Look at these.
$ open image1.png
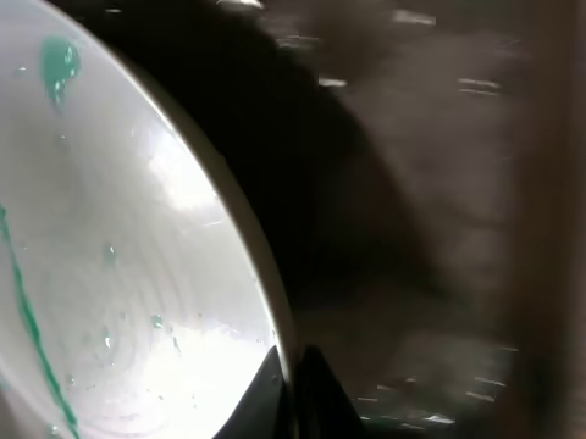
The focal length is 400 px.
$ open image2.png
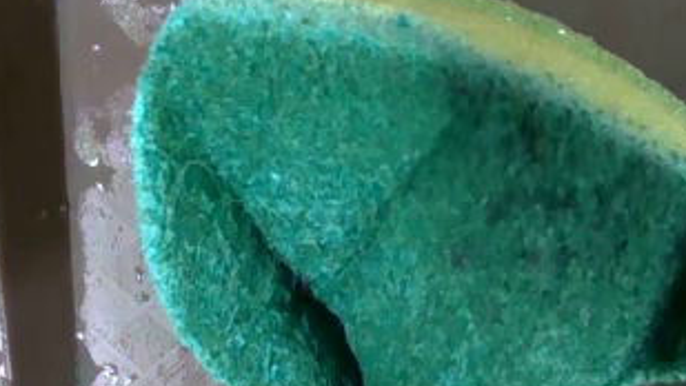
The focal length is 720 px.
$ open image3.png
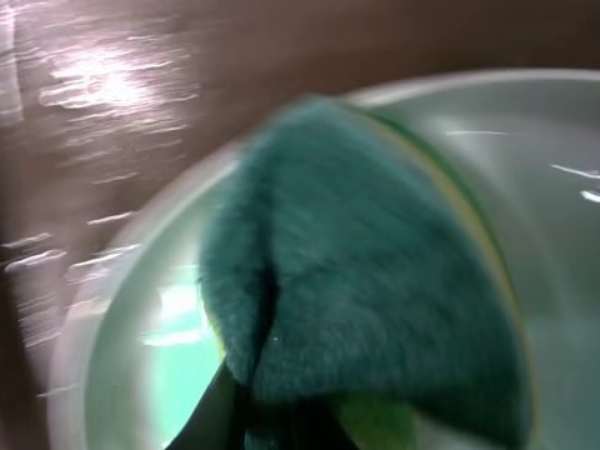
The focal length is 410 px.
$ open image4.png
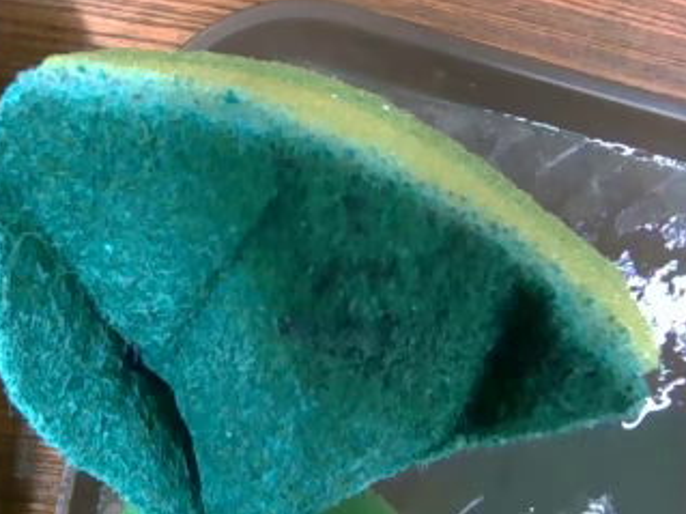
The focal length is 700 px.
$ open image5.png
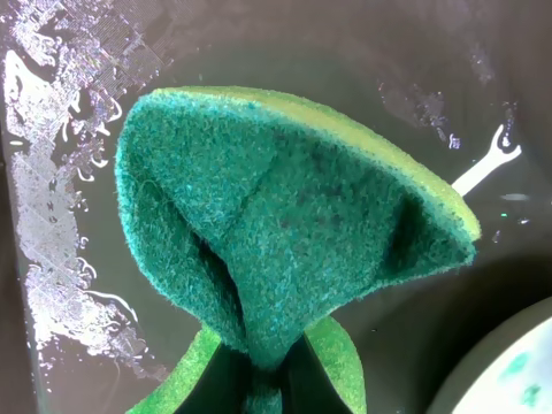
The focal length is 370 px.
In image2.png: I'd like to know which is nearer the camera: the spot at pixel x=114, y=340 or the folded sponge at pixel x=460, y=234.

The folded sponge at pixel x=460, y=234.

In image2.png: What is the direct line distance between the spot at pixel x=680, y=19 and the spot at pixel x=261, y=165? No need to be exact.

5 inches.

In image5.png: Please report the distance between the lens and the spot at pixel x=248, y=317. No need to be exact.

3 inches.

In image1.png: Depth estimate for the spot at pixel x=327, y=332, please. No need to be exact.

4 inches.

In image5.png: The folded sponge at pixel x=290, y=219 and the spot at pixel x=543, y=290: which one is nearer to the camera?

The folded sponge at pixel x=290, y=219.

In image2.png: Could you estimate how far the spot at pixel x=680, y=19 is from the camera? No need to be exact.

6 inches.

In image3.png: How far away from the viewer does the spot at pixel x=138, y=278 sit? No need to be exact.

4 inches.

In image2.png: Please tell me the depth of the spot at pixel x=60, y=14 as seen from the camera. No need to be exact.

6 inches.

